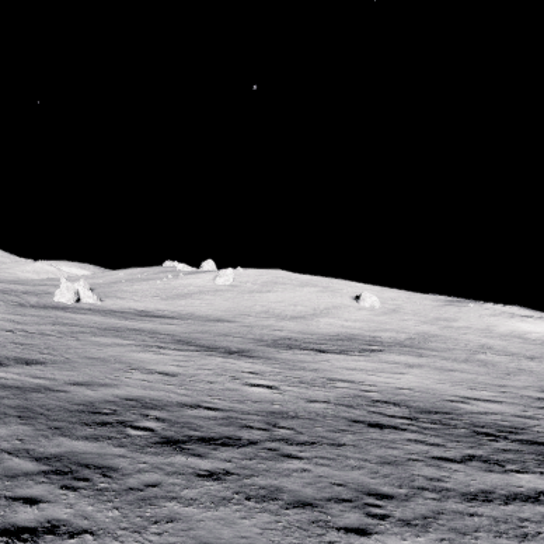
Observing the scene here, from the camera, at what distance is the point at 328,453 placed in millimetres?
12598

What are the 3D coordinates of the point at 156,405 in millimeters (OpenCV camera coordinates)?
(-3993, 4571, 15073)

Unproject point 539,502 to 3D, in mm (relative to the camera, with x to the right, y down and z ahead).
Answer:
(5941, 5230, 11235)

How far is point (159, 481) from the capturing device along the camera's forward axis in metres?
9.19

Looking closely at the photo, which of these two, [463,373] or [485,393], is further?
[463,373]

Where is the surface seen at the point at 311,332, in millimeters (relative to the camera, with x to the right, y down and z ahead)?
(3989, 6693, 49842)

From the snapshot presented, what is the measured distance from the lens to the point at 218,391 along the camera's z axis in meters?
18.6

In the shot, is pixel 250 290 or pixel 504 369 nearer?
pixel 504 369

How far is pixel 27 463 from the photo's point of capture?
9.06 m

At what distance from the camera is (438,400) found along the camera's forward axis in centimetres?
2310

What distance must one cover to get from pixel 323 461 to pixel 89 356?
50.6 ft

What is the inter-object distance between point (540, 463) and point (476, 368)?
24.5m

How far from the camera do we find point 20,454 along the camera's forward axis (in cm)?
942

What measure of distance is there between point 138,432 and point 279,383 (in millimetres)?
10839

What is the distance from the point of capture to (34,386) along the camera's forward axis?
50.7ft

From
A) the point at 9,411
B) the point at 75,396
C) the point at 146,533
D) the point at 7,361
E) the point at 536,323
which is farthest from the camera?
the point at 536,323

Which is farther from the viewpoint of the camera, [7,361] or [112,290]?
[112,290]

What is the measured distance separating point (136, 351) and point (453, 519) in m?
20.4

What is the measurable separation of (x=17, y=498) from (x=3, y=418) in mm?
4891

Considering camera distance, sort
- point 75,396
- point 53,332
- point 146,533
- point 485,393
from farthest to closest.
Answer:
point 53,332 → point 485,393 → point 75,396 → point 146,533

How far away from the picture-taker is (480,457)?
46.7 feet

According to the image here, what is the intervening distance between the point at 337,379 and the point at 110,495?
1834 cm

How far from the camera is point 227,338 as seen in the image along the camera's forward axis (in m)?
38.0
